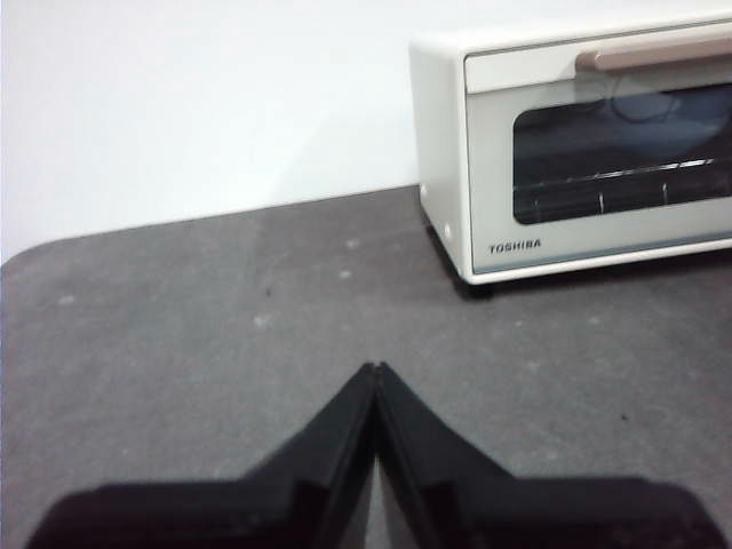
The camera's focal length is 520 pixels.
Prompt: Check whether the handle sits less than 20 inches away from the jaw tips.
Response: yes

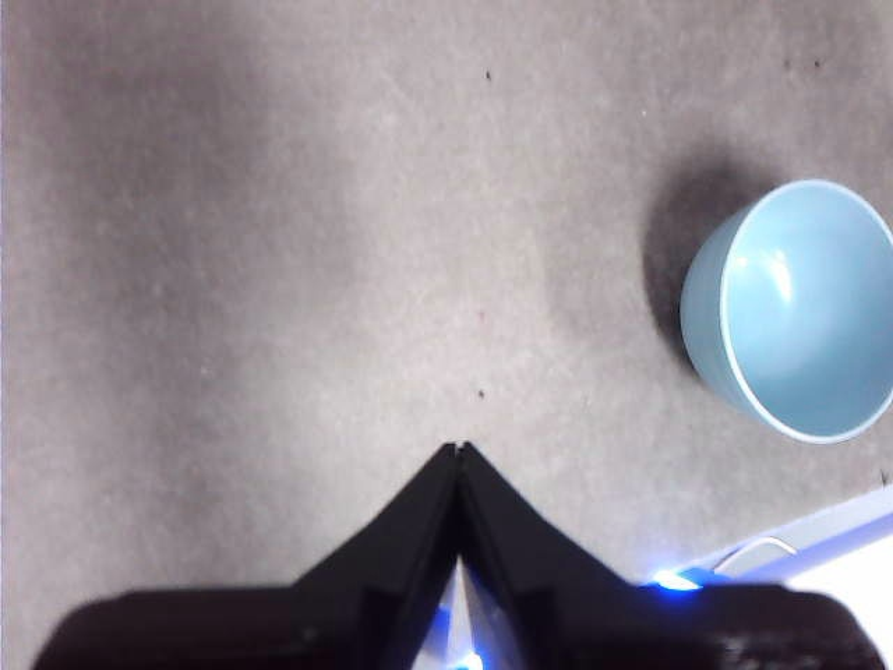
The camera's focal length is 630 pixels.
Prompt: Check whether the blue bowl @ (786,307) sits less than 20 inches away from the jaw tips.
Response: yes

